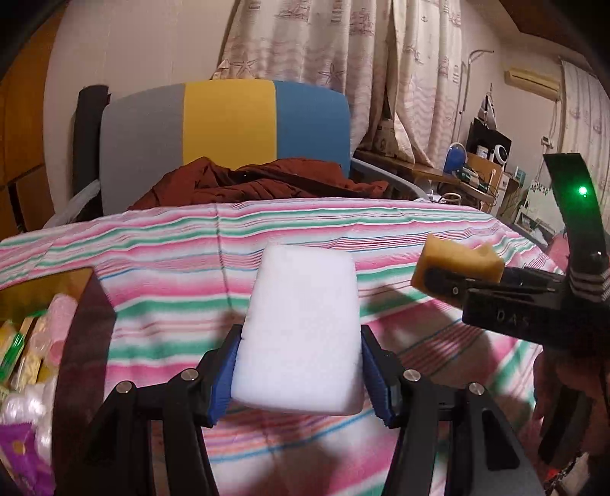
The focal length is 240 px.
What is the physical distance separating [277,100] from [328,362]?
3.346 feet

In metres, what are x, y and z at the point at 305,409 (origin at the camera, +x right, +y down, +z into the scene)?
(0.003, 0.058, 0.082)

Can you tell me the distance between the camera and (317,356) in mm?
96

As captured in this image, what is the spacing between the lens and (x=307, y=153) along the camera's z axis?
0.931m

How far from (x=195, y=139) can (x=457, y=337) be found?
0.956 m

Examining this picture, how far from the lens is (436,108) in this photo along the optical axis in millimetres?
1161

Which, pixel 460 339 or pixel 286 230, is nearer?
pixel 460 339

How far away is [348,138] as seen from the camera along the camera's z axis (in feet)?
3.237

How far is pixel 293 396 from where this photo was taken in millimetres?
83

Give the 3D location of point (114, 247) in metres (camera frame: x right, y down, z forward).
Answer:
(-0.256, -0.026, 0.250)

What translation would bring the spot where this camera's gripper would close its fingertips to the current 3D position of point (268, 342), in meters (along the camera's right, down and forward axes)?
(-0.014, -0.001, -0.031)

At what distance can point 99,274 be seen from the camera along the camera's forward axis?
203 mm

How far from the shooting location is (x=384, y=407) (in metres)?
0.064

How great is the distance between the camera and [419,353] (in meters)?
0.167

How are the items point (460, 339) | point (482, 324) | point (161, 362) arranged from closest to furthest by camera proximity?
point (482, 324), point (161, 362), point (460, 339)

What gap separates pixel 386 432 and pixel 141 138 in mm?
1037

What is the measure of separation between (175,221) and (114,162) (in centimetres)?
70.8

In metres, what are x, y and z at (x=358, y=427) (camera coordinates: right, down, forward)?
(0.037, 0.101, 0.119)

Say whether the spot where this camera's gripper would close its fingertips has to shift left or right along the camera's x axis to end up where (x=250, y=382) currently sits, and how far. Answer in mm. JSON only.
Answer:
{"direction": "left", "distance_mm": 20}

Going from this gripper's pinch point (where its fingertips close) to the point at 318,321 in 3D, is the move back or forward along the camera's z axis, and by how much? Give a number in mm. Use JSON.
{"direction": "back", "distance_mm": 23}

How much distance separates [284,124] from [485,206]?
197.0 centimetres

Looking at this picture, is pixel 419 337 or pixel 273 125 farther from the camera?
pixel 273 125

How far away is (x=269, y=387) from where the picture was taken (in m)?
0.085

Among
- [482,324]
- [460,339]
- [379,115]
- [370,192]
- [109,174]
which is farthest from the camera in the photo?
[379,115]

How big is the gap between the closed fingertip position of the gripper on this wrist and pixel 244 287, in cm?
10.4

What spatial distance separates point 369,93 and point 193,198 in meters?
1.141
